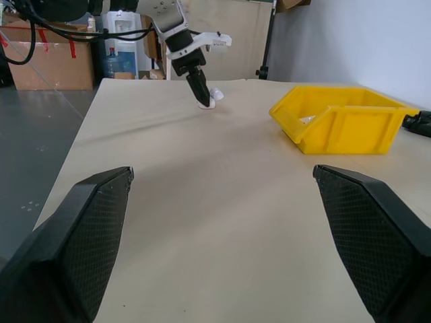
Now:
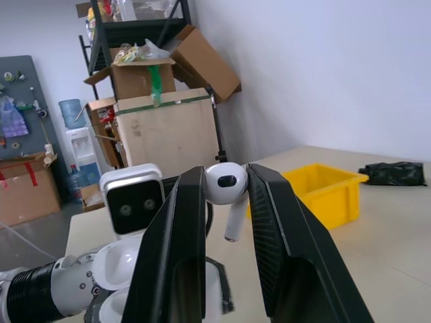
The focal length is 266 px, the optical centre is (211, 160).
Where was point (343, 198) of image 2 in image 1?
[380, 126]
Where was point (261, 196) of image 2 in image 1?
on the gripper
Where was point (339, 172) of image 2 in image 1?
[388, 102]
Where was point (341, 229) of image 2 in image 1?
[364, 156]
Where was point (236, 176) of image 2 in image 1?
moved
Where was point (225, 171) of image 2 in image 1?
moved
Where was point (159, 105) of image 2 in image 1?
out of view
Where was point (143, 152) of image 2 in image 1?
hidden
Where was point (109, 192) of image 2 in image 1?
moved
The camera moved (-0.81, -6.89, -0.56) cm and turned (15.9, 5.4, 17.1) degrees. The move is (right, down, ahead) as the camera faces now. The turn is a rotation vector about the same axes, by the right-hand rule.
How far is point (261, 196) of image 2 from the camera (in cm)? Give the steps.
Same point in image 1: it moves with the camera, so can't triangulate
Depth ≈ 7.8 cm
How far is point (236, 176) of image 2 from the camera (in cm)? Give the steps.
Same point in image 1: it moved, so can't triangulate
Depth ≈ 9.8 cm
